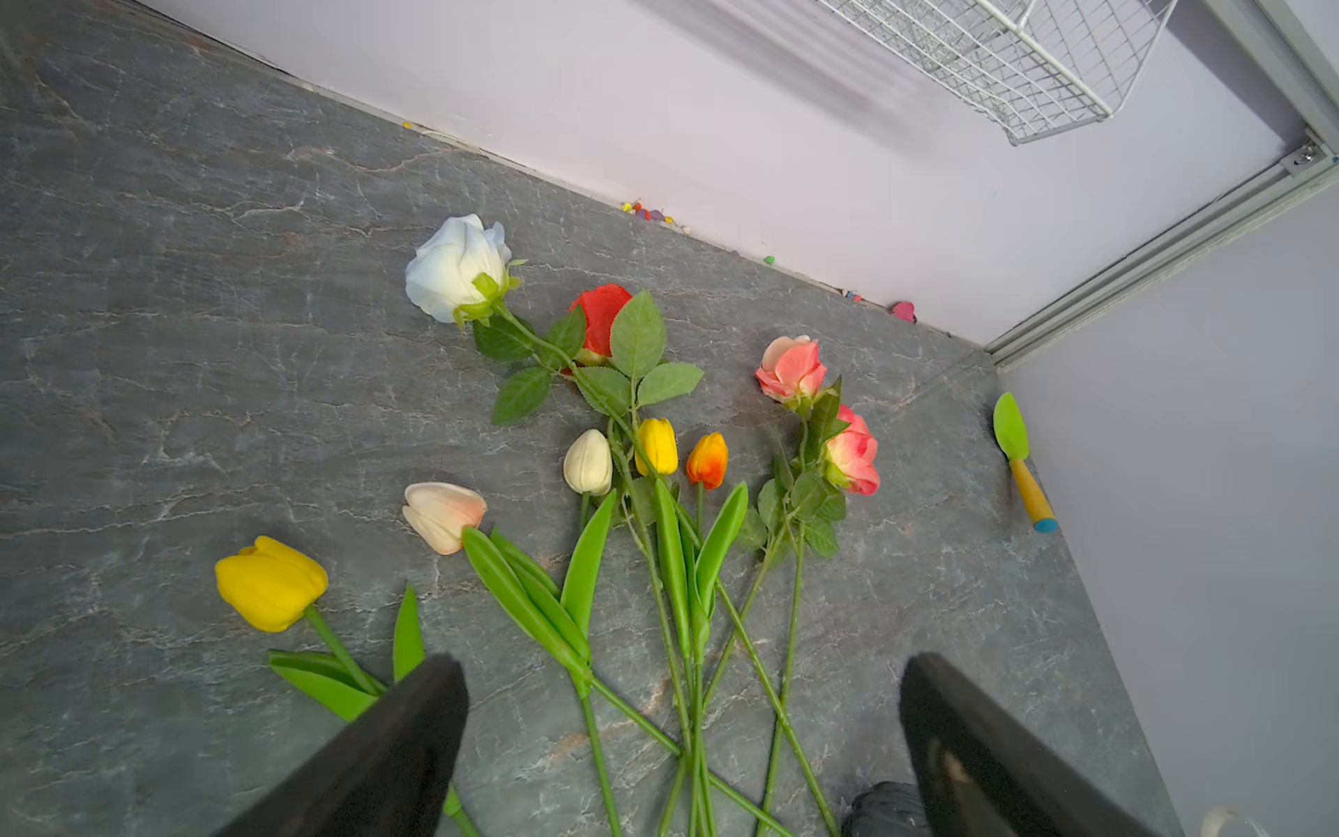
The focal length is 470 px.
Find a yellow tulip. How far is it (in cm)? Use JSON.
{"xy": [272, 579], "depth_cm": 23.3}
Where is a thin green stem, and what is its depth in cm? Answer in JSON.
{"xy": [783, 719], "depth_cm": 33.9}
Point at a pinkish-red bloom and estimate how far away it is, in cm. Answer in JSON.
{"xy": [853, 448], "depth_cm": 44.3}
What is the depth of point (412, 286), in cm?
31.9
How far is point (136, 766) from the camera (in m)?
0.210
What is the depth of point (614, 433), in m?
0.366
